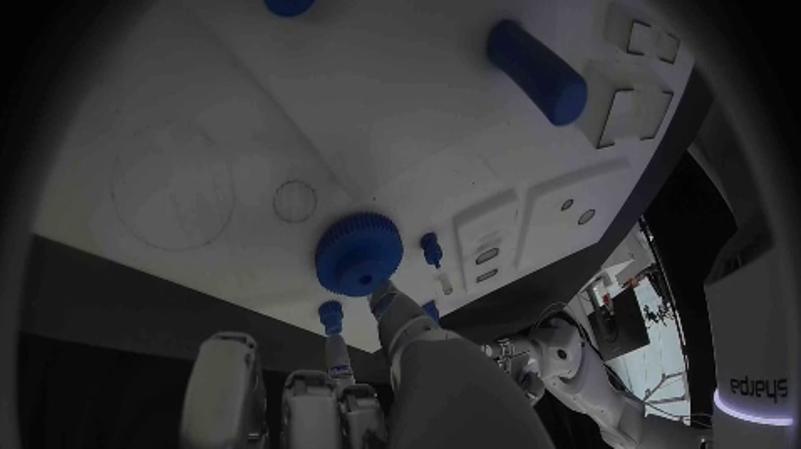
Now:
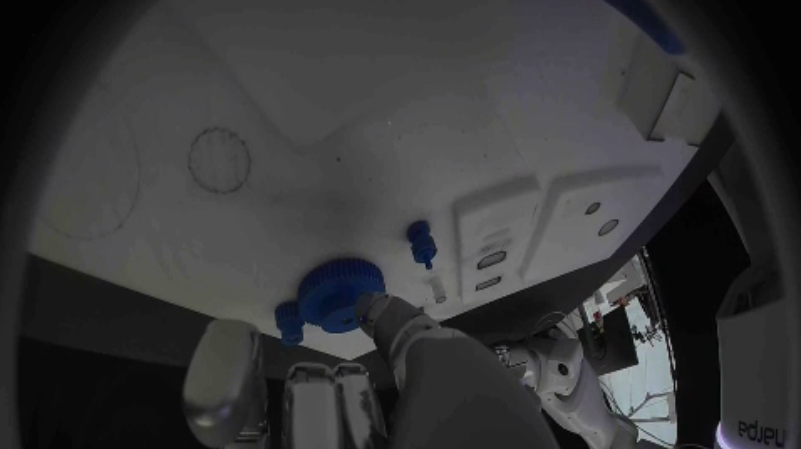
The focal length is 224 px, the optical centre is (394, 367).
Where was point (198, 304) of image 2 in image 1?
[258, 305]
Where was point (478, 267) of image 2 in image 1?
[476, 262]
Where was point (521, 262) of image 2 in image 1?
[514, 255]
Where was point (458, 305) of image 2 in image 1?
[463, 296]
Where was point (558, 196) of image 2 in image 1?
[534, 201]
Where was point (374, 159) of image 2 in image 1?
[397, 196]
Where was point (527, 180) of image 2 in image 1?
[507, 193]
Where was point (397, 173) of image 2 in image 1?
[413, 203]
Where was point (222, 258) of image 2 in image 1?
[285, 268]
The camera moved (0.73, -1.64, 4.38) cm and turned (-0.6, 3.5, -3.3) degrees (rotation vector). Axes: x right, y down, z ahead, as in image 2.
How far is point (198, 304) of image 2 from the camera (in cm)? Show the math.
In image 1: (258, 305)
Lens distortion: too large to triangulate
Depth ≈ 10.8 cm
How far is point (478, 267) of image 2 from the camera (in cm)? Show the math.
In image 1: (476, 262)
Lens distortion: too large to triangulate
Depth ≈ 16.0 cm
